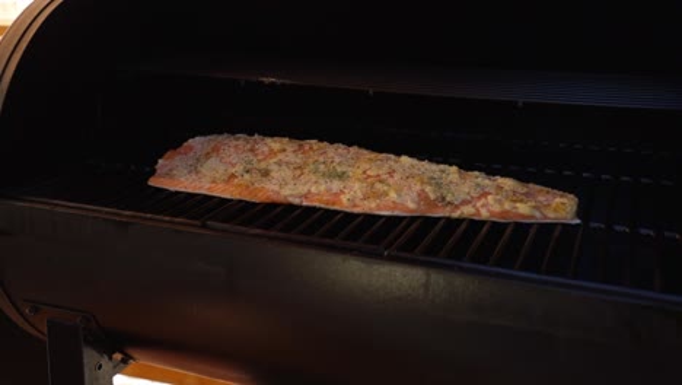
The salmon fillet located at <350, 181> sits 1.109 m from the camera.
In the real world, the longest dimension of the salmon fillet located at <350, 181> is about 0.420 m.
